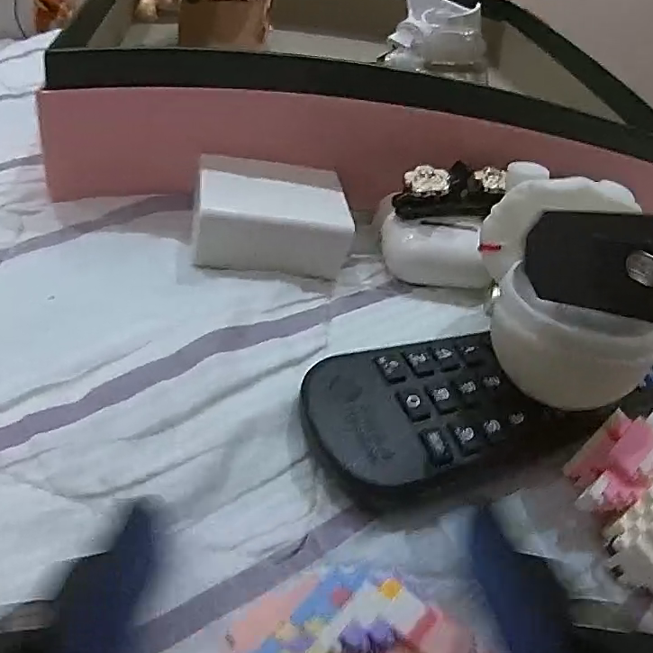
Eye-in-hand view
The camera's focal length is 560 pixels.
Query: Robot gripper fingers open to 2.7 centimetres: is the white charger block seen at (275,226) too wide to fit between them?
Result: yes
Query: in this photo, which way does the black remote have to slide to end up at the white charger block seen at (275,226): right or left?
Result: left
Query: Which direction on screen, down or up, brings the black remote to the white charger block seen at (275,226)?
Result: up
